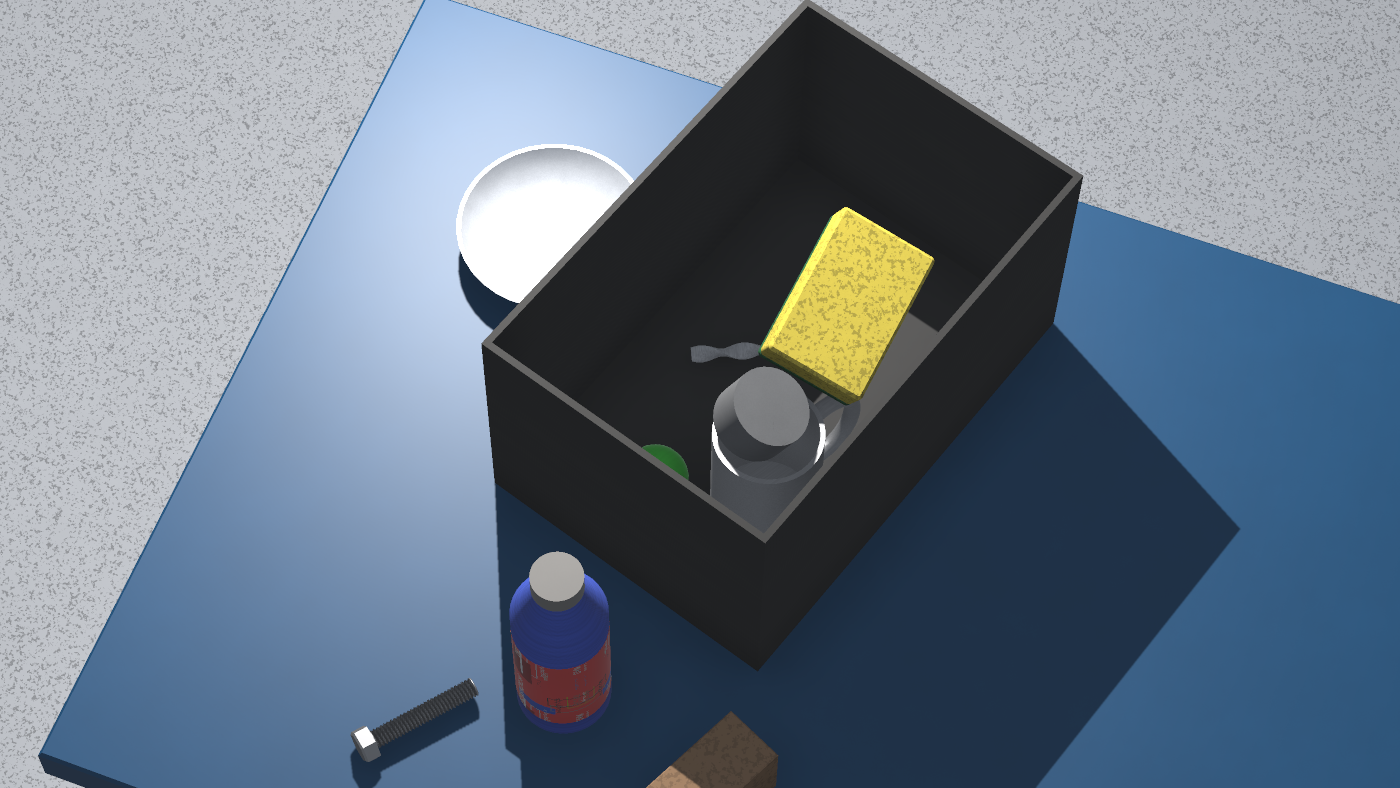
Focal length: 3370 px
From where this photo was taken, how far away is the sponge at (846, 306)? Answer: ~1.94 m
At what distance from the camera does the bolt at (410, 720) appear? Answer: ~1.94 m
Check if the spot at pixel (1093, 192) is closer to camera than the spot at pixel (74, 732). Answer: no
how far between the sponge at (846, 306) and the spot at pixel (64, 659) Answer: ~1.18 m
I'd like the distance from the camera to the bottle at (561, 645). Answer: ~1.86 m
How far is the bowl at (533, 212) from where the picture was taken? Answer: ~2.12 m
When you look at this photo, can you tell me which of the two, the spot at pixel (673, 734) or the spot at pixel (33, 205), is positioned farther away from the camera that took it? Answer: the spot at pixel (33, 205)
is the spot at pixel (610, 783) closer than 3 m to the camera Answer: yes
